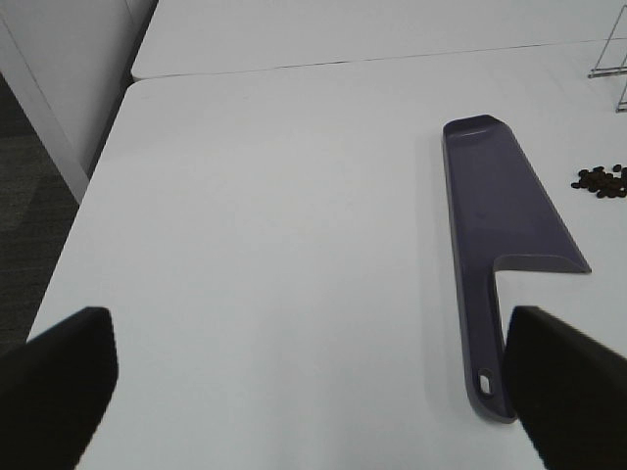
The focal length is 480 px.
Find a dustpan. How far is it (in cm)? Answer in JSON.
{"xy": [500, 206], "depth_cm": 47.6}
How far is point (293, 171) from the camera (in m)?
0.531
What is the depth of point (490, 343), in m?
0.379
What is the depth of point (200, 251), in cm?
46.9
